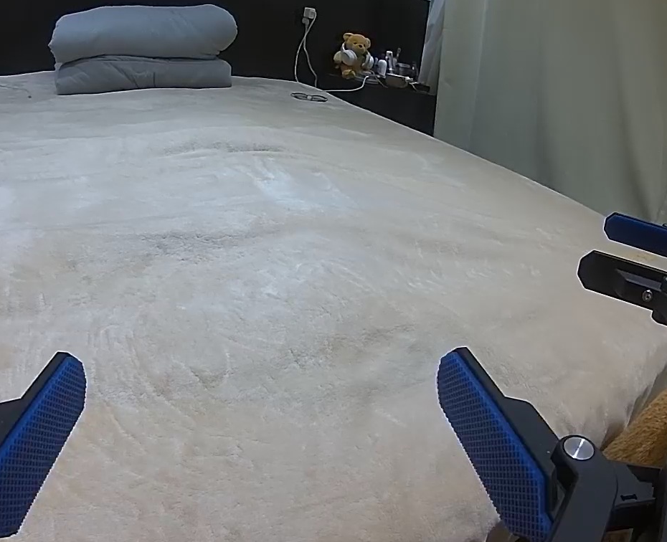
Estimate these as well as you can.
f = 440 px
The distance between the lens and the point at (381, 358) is 35.7 centimeters.
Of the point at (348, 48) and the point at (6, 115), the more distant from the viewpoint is the point at (348, 48).
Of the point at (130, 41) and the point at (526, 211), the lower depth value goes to the point at (526, 211).
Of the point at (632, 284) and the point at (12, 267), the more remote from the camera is the point at (12, 267).
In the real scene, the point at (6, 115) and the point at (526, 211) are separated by 121.6 centimeters, point to point.
